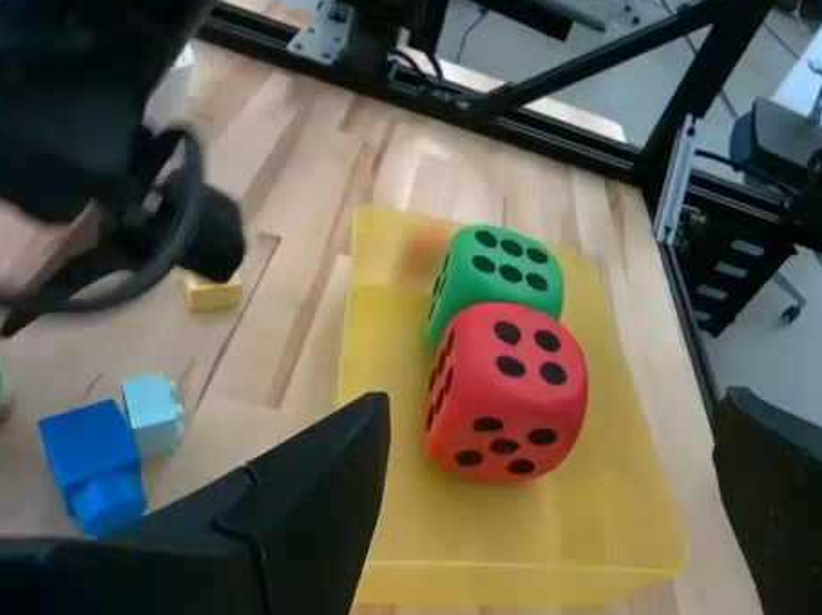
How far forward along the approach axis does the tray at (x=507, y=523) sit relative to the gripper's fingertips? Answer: 0.190 meters
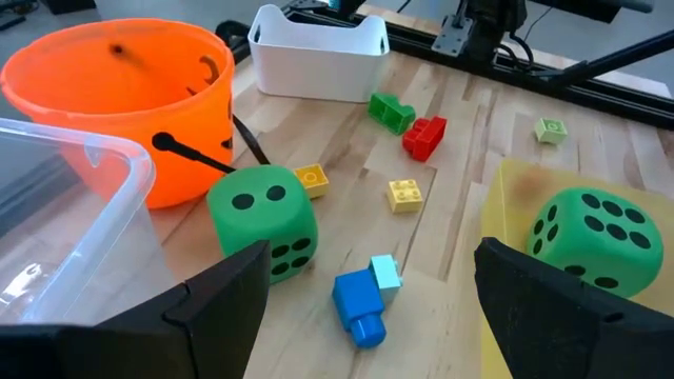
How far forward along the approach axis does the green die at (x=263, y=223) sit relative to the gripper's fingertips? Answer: 0.142 meters
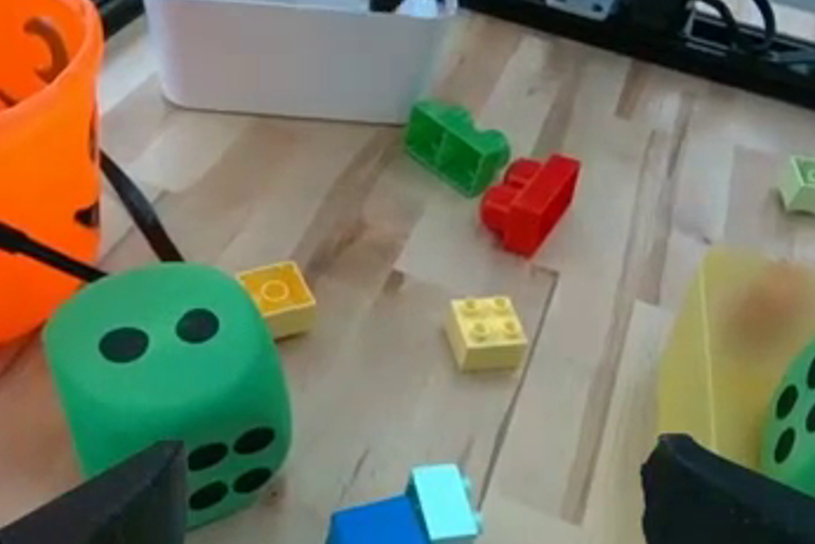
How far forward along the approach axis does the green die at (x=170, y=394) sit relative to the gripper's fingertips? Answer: 0.143 meters
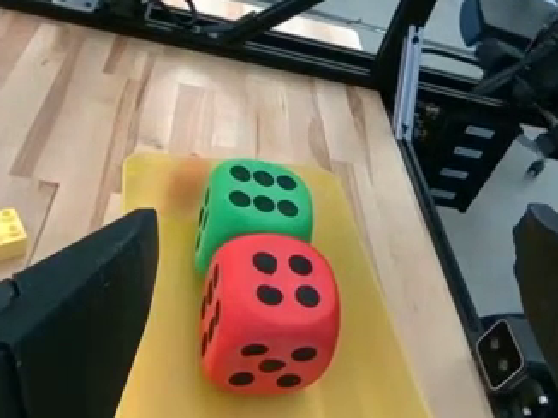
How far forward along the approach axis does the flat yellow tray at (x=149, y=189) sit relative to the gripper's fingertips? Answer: 0.331 meters
